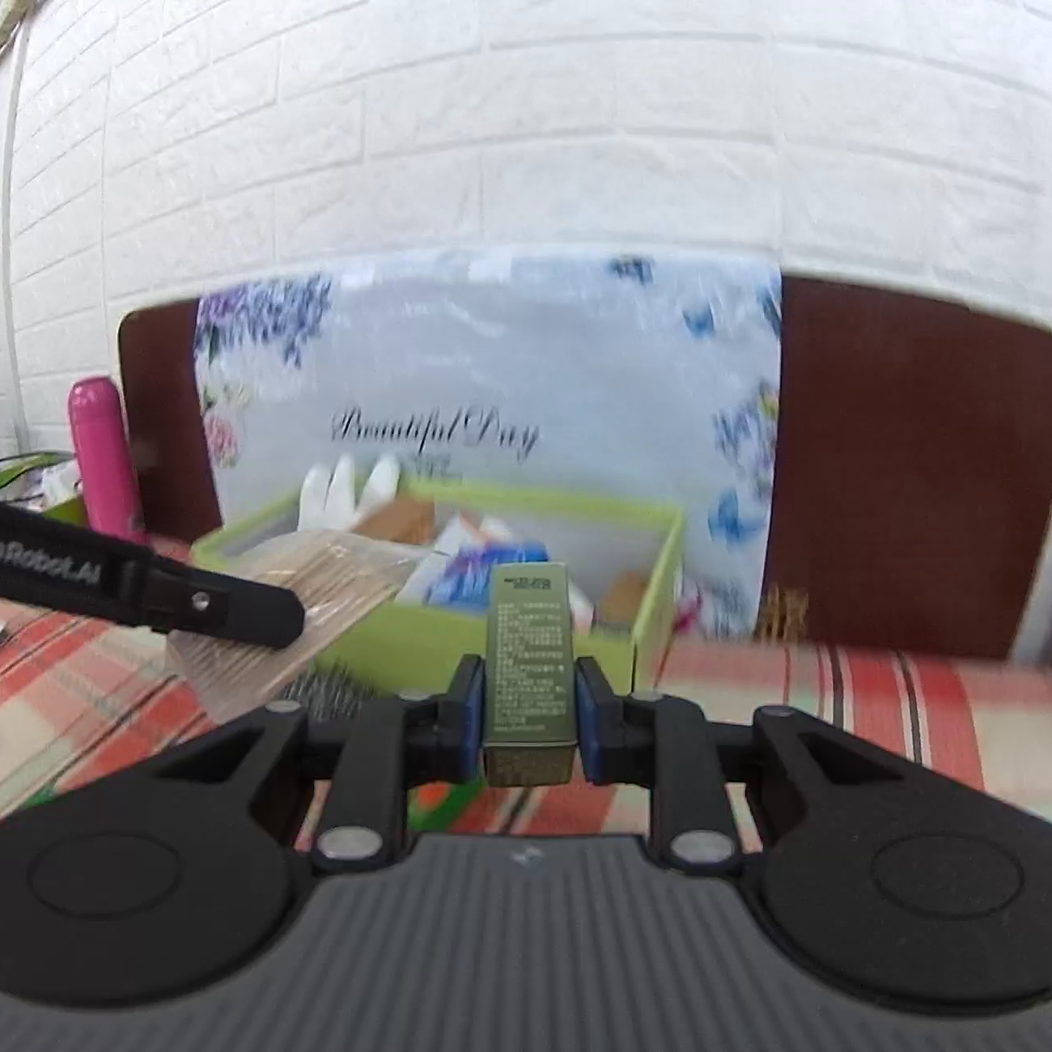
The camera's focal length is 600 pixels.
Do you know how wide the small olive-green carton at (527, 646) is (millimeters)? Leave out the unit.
18
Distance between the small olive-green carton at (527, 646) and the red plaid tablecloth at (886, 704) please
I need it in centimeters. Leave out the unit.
30
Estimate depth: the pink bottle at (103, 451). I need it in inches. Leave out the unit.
20
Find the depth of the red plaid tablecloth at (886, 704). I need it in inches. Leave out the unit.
12
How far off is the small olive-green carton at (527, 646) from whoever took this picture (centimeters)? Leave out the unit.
13
